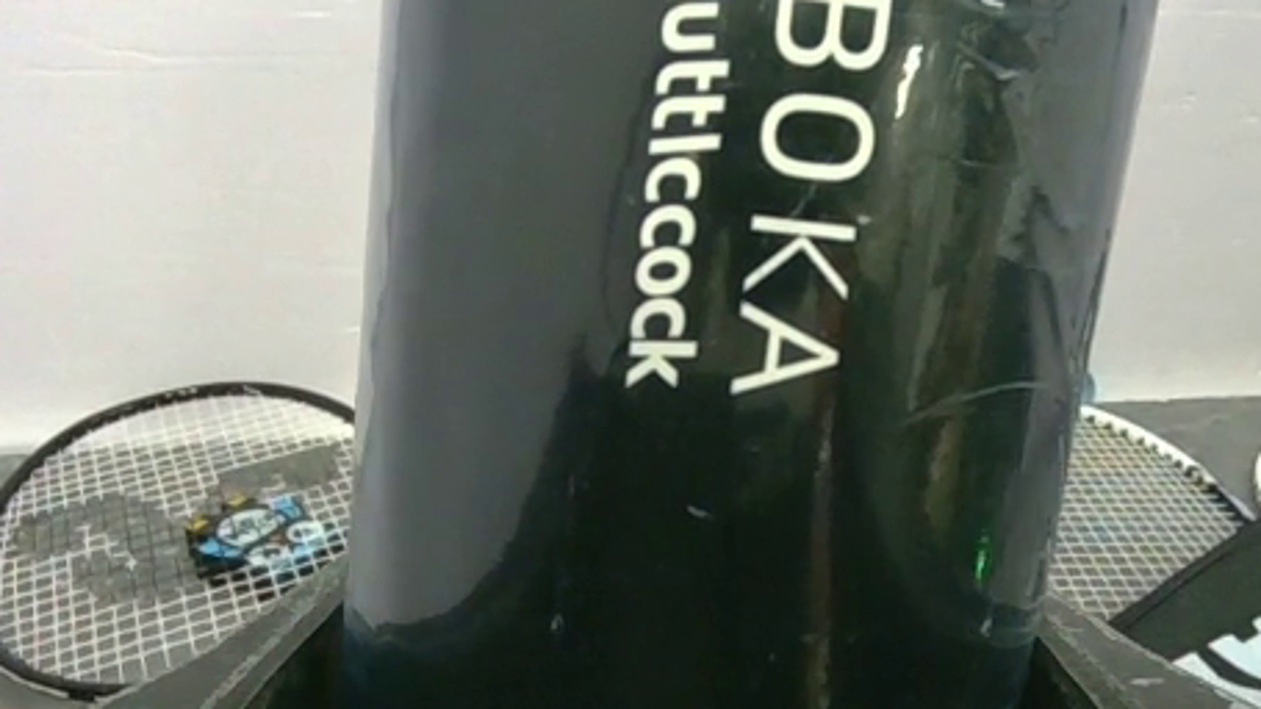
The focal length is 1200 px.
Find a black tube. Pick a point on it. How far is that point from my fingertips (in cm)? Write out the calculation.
Where the fingertips would meet: pixel (674, 584), depth ~ 14.9 cm
Black tube: pixel (763, 40), depth ~ 7.6 cm
Ahead = object depth - fingertip depth = 7.6 - 14.9 = -7.3 cm
Right of the fingertips ~ 0.7 cm
Down from the fingertips ~ -4.4 cm
Straight-line distance = sqrt(ahead**2 + right**2 + down**2) = sqrt((-7.3)**2 + 0.7**2 + (-4.4)**2) = 8.6 cm
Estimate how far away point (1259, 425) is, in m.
0.746
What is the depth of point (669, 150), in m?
0.078
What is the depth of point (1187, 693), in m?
0.099
